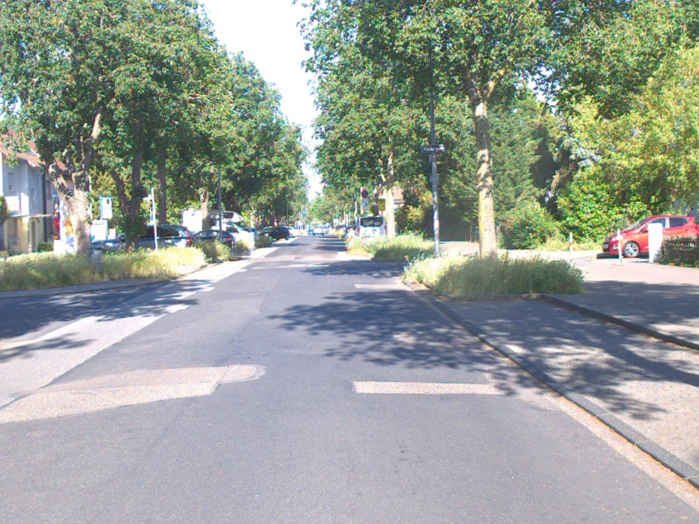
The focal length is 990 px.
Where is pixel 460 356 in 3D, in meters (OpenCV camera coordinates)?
(1.33, 1.08, 11.98)

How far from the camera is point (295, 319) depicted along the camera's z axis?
16.2m

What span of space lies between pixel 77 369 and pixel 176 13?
101 feet

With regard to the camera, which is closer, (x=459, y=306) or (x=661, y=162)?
(x=459, y=306)

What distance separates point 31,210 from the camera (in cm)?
7263

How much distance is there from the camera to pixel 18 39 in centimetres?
2909

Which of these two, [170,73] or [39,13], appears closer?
[39,13]

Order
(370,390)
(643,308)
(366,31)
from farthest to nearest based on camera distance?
1. (366,31)
2. (643,308)
3. (370,390)

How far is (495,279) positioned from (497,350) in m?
7.68

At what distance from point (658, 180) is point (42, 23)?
1026 inches

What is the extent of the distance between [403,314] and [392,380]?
7252 mm

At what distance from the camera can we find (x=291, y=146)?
2764 inches

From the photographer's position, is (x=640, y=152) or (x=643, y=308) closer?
(x=643, y=308)

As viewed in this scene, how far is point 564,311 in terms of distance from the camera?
1670 centimetres

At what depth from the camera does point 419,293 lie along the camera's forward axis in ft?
74.3

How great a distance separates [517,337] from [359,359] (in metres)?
3.00

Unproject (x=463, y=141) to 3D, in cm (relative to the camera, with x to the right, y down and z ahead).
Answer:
(590, -595, 5143)

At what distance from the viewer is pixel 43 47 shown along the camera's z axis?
28.7 meters

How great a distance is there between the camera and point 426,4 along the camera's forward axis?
72.3 feet

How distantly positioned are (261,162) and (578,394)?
58.8 m

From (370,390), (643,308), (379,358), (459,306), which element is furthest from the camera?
(459,306)

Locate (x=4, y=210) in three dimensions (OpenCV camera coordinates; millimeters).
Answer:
(-23398, -3356, 67274)

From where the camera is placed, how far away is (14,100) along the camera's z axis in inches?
1257
